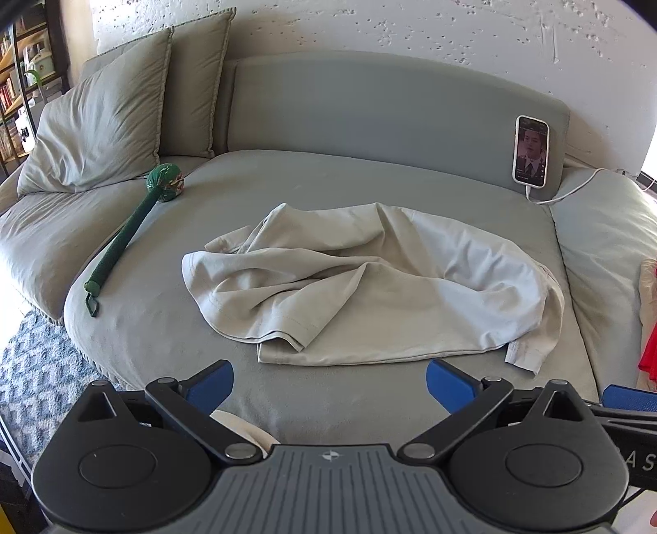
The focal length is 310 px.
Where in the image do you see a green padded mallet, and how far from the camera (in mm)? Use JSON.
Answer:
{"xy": [131, 229], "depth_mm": 426}

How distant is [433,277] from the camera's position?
1.220 ft

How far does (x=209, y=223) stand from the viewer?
467 millimetres

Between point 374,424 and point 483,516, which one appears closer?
point 483,516

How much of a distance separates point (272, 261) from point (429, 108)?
1.775ft

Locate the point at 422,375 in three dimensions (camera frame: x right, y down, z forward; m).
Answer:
(0.087, 0.084, 0.277)

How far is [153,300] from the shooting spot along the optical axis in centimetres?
33.2

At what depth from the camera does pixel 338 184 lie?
0.56 metres

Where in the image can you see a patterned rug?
(37, 369)

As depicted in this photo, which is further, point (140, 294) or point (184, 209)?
point (184, 209)

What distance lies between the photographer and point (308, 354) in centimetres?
28.1

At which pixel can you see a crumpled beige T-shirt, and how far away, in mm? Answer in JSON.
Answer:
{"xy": [369, 287], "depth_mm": 344}

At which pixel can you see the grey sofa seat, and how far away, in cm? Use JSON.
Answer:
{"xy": [164, 336], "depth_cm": 29.9}

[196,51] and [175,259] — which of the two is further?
[196,51]

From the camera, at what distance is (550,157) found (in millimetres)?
516

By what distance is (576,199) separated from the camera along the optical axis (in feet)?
1.57

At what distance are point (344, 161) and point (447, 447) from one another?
0.66 m

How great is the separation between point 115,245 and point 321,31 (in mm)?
743

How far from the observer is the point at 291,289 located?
326mm

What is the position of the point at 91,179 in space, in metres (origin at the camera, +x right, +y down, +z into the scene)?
(-0.691, -0.313, 0.631)

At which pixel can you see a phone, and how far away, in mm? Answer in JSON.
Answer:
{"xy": [530, 151], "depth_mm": 525}

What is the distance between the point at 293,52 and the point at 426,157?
17.99 inches
